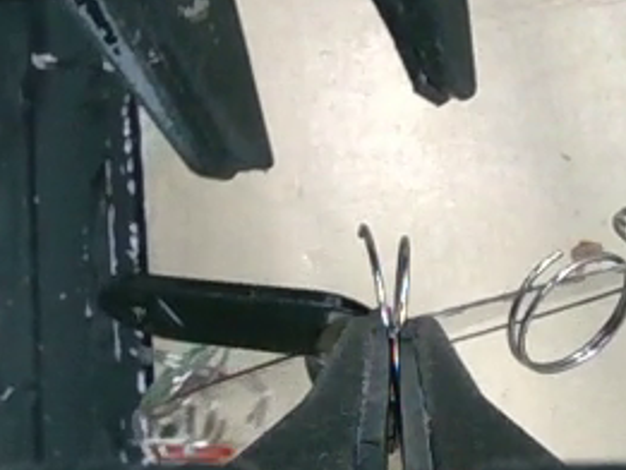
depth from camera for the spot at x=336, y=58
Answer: ~44.3 cm.
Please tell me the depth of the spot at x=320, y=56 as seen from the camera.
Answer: ~44.4 cm.
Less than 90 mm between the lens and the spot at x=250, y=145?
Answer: No.
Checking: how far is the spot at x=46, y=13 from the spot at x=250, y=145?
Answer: ~32.6 cm.
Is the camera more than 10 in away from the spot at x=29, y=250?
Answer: Yes.
